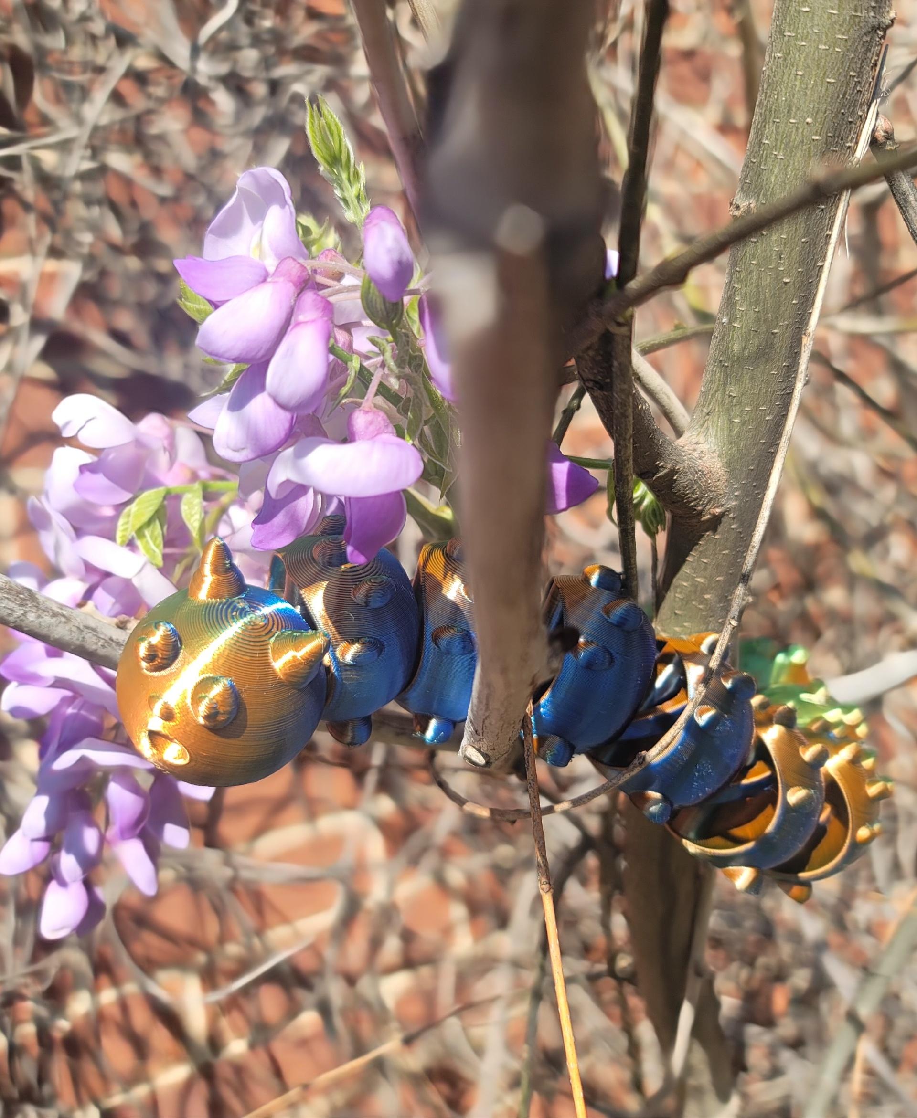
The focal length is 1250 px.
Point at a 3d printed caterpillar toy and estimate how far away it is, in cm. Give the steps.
Location: (425, 662)
Edges: (140, 623), (889, 785)
Apparent size = √((889 − 140)² + (785 − 623)²) = 766 px
Real size ≈ 12.1 cm
Depth = focal length × real size / apparent size = 1250 × 12.1 / 766 = 19.7 cm
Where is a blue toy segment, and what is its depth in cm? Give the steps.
Location: (354, 624)
Edges: (322, 521), (367, 738)
Apparent size = √((367 − 322)² + (738 − 521)²) = 222 px
Real size ≈ 3.4 cm
Depth = focal length × real size / apparent size = 1250 × 3.4 / 222 = 19.1 cm
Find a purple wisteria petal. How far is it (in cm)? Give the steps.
Location: (352, 465)
Edges: (274, 464), (423, 466)
Apparent size = √((423 − 274)² + (466 − 464)²) = 149 px
Real size ≈ 2.0 cm
Depth = focal length × real size / apparent size = 1250 × 2.0 / 149 = 16.8 cm
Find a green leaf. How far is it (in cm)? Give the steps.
Location: (336, 159)
Edges: (311, 100), (362, 223)
Apparent size = √((362 − 311)² + (223 − 100)²) = 133 px
Real size ≈ 1.9 cm
Depth = focal length × real size / apparent size = 1250 × 1.9 / 133 = 17.9 cm
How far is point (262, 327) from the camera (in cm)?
16.8
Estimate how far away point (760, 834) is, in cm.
22.6
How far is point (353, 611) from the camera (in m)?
0.19
